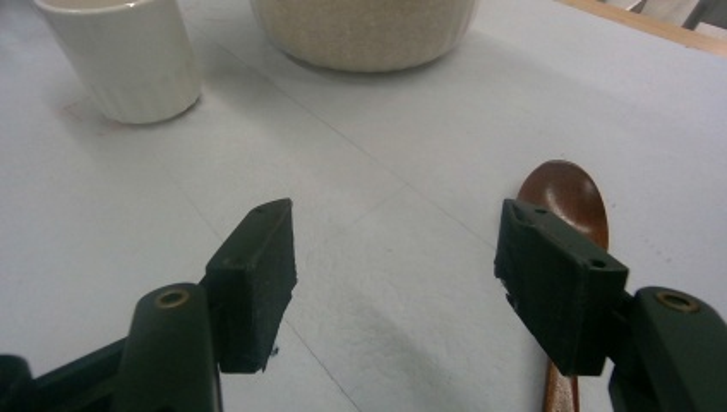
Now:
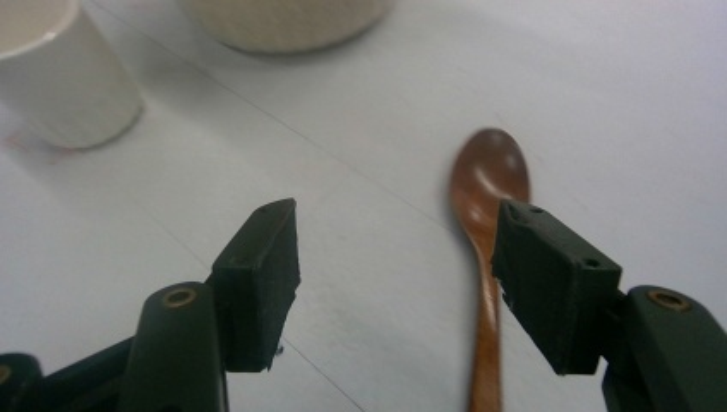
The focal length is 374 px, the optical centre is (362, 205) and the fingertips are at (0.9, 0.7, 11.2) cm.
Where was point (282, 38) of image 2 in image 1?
[351, 53]
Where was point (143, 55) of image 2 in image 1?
[211, 58]
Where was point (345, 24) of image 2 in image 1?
[414, 50]
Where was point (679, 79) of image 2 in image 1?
out of view
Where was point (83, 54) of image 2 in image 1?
[160, 28]
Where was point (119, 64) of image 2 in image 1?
[190, 50]
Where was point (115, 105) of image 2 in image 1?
[176, 87]
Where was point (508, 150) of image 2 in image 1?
[581, 185]
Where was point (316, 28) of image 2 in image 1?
[386, 48]
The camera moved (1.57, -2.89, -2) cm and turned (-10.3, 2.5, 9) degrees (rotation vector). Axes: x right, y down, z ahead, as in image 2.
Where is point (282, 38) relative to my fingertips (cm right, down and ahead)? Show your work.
Match in image 1: (351, 53)
Lens distortion: small
With the camera's turn undone = (351, 53) rotated by (10.3, -2.5, -9) degrees = (301, -28)
Disparity in y = -28 − 38 = -66 px
Pixels from centre = -28 − 205 = -233 px
Depth = (focal length × move down − pixels from centre × move ahead) / disparity = (374 × (-2.89) − (-233) × (-2)) / (-66) = (-1080.86 − 466) / (-66) = -1546.86 / (-66) = 23.4 cm
Right of the camera = (x − centre x) × depth / focal length = (282 − 362) × 23.4 / 374 = -5.0 cm
Down from the camera = (y − centre y) × depth / focal length = (38 − 205) × 23.4 / 374 = -10.4 cm
From the fingertips = (right, down, depth) − fingertips = (-5.0, -10.4, 23.4) − (0.9, 0.7, 11.2) = (-5.9, -11.1, 12.2) cm
Is that point where the fingertips would close? no
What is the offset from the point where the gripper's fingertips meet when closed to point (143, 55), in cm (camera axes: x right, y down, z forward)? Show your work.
Match in image 1: (211, 58)
Lens distortion: small
With the camera's turn undone = (211, 58) rotated by (10.3, -2.5, -9) degrees = (148, 0)
Disparity in y = 0 − 55 = -55 px
Pixels from centre = 0 − 205 = -205 px
Depth = (focal length × move down − pixels from centre × move ahead) / disparity = (374 × (-2.89) − (-205) × (-2)) / (-55) = (-1080.86 − 410) / (-55) = -1490.86 / (-55) = 27.1 cm
Right of the camera ≈ -16.1 cm
Down from the camera ≈ -11.0 cm
From the fingertips = (right, down, depth) − fingertips = (-16.1, -11.0, 27.1) − (0.9, 0.7, 11.2) = (-17.0, -11.7, 15.9) cm
Is that point where the fingertips would close? no
